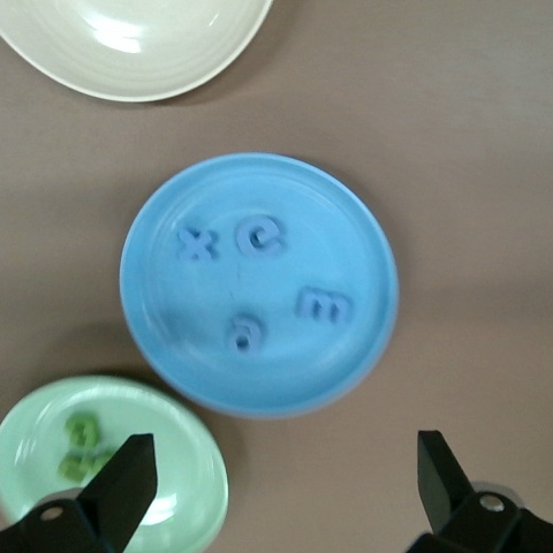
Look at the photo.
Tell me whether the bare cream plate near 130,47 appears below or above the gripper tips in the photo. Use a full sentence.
In the photo, the bare cream plate near 130,47 is above the gripper tips.
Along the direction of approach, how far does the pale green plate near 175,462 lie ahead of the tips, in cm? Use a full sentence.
The gripper's remaining advance to be level with the pale green plate near 175,462 is 21.0 centimetres.
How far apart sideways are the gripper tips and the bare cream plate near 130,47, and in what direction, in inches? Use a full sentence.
Centering the tool tip on the bare cream plate near 130,47 calls for a sideways translation of 4.4 inches left.
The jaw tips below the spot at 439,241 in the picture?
Yes.
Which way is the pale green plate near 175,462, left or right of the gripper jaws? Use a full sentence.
The pale green plate near 175,462 is positioned to the gripper's left.
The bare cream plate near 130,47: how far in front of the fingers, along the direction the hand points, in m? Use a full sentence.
Ignoring sideways offset, the bare cream plate near 130,47 is ahead of the fingertips along the gripper's axis by 0.157 metres.
